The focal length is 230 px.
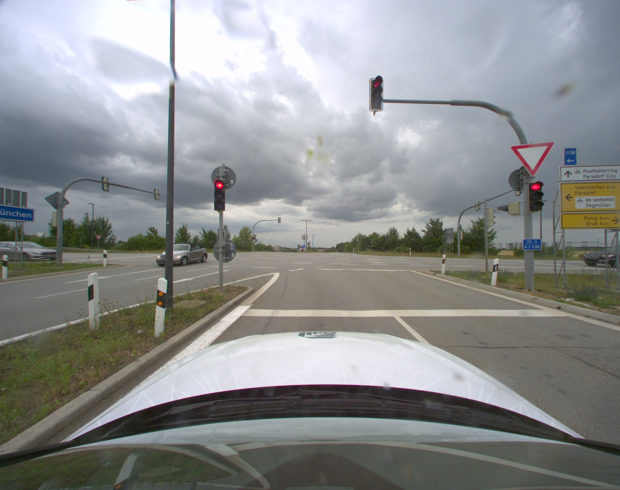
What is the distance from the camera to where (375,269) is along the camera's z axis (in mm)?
13955

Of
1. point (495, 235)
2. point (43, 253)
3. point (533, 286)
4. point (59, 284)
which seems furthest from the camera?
point (495, 235)

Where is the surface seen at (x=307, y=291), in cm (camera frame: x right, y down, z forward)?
(-22, 155, 762)

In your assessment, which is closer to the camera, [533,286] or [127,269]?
[533,286]

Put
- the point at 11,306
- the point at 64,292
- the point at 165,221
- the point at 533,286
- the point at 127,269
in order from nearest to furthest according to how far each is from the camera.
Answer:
the point at 165,221
the point at 11,306
the point at 64,292
the point at 533,286
the point at 127,269

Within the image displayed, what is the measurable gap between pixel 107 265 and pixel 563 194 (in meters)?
23.5

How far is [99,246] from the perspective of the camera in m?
38.8

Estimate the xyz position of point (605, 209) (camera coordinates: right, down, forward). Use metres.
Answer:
(10.52, -1.20, 8.38)

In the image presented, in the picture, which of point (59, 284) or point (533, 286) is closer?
point (533, 286)

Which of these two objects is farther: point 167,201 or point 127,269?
point 127,269

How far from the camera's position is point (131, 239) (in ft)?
125

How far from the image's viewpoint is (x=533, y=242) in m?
7.36

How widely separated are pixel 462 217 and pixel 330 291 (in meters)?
27.4

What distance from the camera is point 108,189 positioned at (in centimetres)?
1738

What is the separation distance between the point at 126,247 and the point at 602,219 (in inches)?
1984

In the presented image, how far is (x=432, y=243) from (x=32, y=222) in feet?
150

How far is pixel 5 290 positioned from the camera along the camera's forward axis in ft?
26.0

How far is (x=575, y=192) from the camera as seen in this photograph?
27.8 feet

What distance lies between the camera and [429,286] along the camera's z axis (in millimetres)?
8324

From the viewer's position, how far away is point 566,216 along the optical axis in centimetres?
846

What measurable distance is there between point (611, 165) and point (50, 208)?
26436 millimetres

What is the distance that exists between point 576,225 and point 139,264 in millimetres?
22676

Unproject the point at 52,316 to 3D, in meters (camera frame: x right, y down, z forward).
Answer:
(-5.66, 1.54, 5.01)
